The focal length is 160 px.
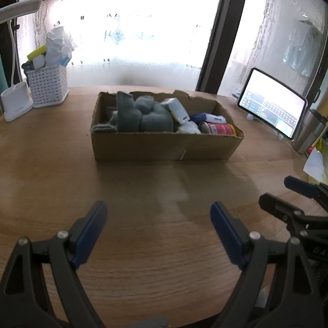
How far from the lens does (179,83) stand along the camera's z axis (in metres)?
0.549

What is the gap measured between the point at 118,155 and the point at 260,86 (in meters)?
0.506

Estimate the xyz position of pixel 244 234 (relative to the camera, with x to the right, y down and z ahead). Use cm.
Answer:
(4.6, 4.0, 7.4)

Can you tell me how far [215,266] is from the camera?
6.35 inches

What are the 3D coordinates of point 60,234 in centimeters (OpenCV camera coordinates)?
(-5.7, 3.9, 6.5)

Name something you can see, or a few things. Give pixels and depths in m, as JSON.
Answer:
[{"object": "basket", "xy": [47, 86], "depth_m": 0.265}, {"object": "bare tabletop", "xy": [32, 182], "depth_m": 0.179}]

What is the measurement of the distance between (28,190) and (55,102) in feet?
0.845

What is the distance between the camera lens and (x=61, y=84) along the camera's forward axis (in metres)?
0.301

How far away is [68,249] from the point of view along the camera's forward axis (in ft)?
0.197

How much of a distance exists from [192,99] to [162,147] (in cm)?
14.7

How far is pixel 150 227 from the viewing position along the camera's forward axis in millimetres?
184

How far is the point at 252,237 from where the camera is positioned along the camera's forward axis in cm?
7.0

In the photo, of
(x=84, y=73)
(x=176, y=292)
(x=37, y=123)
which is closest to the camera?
(x=176, y=292)

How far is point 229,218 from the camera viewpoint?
0.295 feet

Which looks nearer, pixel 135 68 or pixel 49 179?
pixel 49 179

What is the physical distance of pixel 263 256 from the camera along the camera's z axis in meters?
0.055

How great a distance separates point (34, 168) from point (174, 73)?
53.6 cm

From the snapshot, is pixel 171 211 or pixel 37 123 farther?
pixel 37 123
